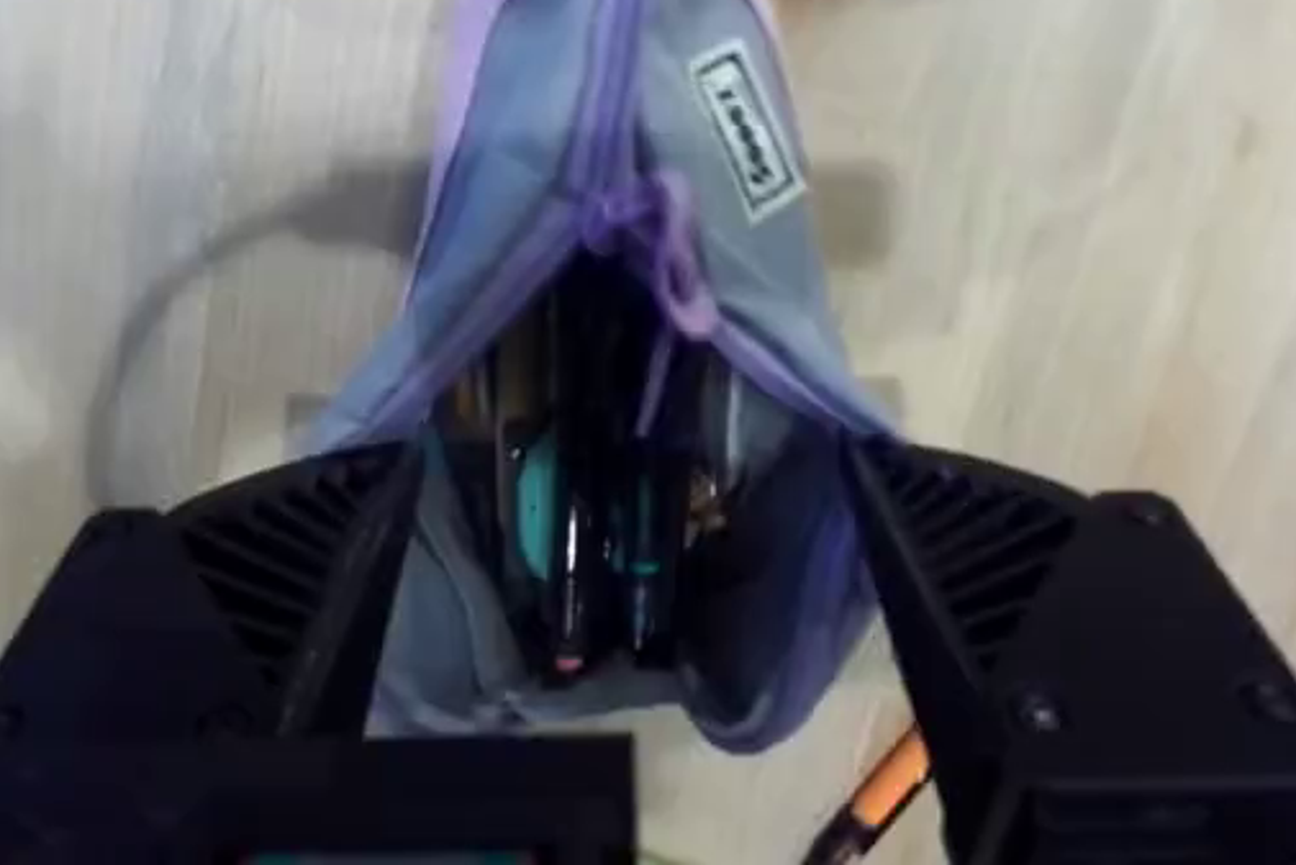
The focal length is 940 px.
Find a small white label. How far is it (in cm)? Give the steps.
Pixel: (748, 129)
Edges: (715, 49), (779, 206)
Apparent size = √((779 - 715)² + (206 - 49)²) = 170 px
True size ≈ 3.7 cm
Depth = focal length × true size / apparent size = 940 × 3.7 / 170 = 20.5 cm
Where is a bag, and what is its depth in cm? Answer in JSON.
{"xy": [617, 157], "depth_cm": 20.2}
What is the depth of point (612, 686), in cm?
25.6
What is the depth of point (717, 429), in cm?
22.8
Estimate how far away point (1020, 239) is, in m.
0.28
